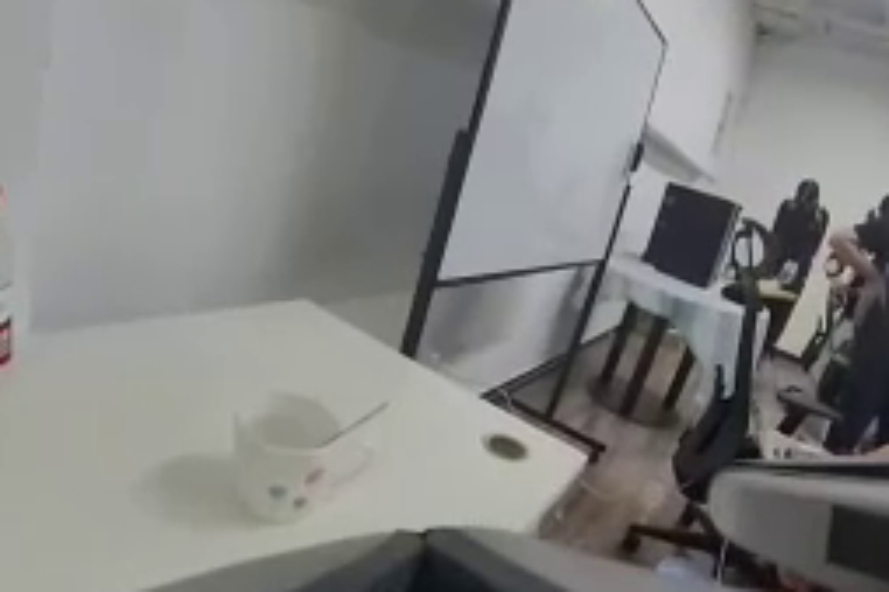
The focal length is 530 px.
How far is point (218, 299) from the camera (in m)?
1.085
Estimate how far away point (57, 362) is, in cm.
60.3
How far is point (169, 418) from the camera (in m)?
0.567
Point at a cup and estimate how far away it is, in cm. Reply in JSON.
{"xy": [295, 453], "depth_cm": 43.6}
